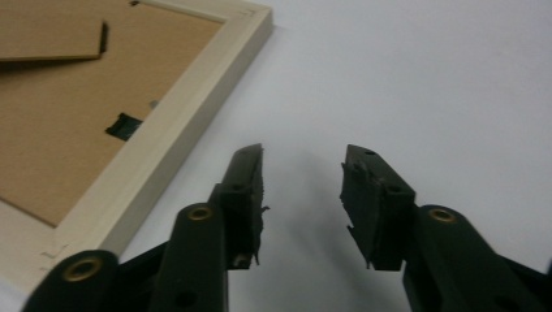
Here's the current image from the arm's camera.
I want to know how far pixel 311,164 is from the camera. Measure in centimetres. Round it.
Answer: Its depth is about 16 centimetres.
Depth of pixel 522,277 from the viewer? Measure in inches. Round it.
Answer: It's about 2 inches away.
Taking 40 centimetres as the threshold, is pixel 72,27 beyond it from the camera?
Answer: No
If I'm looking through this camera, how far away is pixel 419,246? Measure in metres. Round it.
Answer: Its depth is about 0.06 metres.
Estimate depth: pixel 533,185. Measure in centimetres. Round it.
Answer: 15 centimetres, roughly.
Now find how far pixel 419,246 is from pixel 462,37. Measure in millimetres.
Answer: It comes to 208 millimetres.
